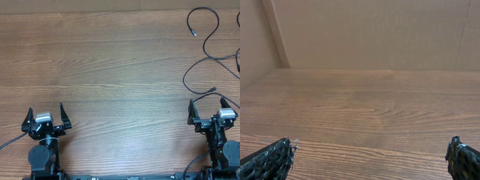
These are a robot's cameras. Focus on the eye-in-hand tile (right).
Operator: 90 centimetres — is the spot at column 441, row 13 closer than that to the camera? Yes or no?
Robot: Yes.
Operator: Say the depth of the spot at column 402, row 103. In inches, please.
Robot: Around 16.4 inches.
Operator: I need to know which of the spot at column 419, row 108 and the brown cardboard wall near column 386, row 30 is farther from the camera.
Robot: The brown cardboard wall near column 386, row 30.
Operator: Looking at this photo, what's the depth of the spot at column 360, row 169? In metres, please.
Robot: Around 0.270 metres.
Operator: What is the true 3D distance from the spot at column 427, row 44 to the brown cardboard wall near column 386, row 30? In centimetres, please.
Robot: Around 15.0 centimetres.
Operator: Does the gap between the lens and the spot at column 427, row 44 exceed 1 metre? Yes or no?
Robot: No.
